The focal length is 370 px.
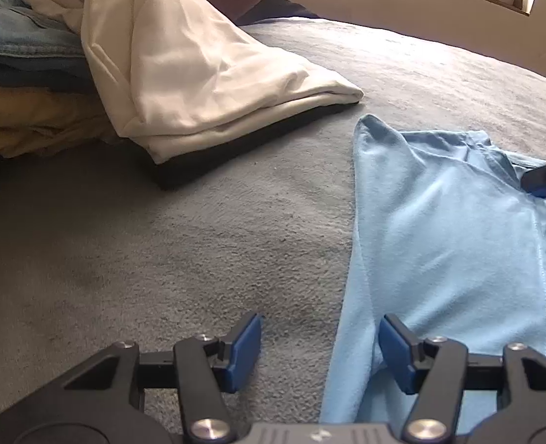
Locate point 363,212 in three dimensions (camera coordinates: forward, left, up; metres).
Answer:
(0.219, -0.055, 0.006)

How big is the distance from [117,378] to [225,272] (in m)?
0.109

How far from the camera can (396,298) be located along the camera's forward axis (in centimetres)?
17.0

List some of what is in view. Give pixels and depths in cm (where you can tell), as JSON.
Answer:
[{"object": "grey bed", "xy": [168, 244], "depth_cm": 19.5}, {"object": "yellow garment", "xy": [6, 116]}, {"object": "folded white garment", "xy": [198, 67], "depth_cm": 26.9}, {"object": "light blue T-shirt", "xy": [454, 255], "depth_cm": 19.3}]

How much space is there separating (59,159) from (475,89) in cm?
51.1

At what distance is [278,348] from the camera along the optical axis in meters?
0.152

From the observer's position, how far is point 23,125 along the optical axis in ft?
0.731

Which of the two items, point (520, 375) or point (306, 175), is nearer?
point (520, 375)

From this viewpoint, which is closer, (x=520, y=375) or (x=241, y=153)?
(x=520, y=375)

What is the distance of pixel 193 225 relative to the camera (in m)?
0.207

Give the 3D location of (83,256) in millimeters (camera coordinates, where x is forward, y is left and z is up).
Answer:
(186, 106, -18)

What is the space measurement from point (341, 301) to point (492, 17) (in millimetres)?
1485

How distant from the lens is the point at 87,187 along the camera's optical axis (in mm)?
232

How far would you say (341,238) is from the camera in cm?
20.2

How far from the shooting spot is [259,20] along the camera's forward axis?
26.63 inches

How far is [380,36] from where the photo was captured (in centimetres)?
62.3

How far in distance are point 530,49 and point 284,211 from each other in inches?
59.69
